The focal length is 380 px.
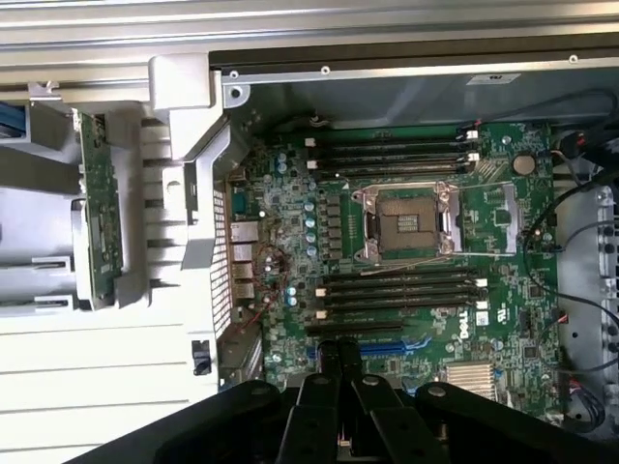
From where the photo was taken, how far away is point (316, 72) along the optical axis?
208 millimetres

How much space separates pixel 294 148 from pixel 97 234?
0.607 feet

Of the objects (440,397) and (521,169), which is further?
(521,169)

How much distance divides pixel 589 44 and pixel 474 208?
6.71 inches

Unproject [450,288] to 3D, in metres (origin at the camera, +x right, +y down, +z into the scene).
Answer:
(0.133, 0.049, 0.357)

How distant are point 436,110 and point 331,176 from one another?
0.348 feet

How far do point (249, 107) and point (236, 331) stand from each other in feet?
0.610

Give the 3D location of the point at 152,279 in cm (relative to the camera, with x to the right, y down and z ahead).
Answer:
(-15.6, 4.3, 37.8)

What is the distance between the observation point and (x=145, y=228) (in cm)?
37.6

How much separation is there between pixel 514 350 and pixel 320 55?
322mm

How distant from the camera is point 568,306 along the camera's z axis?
366 mm

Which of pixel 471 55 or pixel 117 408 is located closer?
pixel 471 55

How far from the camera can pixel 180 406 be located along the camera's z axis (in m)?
0.377

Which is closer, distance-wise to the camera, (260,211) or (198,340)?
(198,340)

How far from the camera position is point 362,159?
356 mm

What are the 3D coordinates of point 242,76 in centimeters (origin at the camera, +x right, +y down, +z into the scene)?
(-3.7, -8.8, 20.8)

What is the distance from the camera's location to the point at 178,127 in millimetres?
212

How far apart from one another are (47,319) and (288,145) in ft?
0.974

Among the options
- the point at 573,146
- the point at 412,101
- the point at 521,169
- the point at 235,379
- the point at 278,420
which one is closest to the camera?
the point at 278,420

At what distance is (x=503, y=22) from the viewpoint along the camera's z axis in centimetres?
36.9

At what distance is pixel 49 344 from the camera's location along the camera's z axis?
1.240ft

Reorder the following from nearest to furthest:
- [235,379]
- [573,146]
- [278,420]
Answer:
[278,420] → [235,379] → [573,146]

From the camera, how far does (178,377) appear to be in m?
0.377
